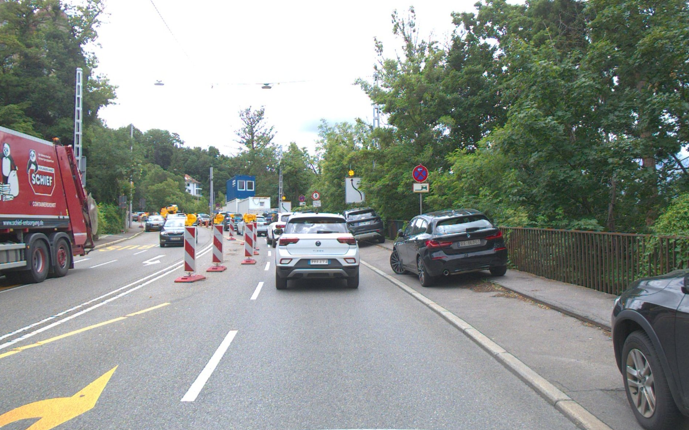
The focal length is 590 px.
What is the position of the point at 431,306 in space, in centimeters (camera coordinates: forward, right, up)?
(981, 144, -145)

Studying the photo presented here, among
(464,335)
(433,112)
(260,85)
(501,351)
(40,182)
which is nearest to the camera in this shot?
(501,351)

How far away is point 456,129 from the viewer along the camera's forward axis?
1194 inches

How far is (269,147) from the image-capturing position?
255ft

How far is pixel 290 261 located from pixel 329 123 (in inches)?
1644

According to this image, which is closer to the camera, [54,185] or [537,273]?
[537,273]

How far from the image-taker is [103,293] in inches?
477

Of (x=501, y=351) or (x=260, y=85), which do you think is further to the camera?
(x=260, y=85)

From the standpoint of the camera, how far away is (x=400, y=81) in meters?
28.3

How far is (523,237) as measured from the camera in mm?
13377

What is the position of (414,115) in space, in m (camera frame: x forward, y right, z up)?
(30.85, 3.62, 4.94)

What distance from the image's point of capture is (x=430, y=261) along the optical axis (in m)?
11.8

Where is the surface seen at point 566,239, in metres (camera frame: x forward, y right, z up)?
(11.30, 4.24, -0.45)

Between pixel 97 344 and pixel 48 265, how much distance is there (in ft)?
30.9

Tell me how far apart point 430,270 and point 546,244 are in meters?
2.45

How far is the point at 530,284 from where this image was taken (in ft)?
35.6

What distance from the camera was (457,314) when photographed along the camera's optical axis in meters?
8.63

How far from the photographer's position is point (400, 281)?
13430 millimetres

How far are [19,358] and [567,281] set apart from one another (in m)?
8.90

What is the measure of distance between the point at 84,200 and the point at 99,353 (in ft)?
39.7

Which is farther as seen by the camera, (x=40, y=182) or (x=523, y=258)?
(x=40, y=182)

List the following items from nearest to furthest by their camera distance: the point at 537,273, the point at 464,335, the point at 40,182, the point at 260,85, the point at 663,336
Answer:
the point at 663,336 → the point at 464,335 → the point at 537,273 → the point at 40,182 → the point at 260,85

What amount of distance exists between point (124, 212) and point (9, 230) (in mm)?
36570
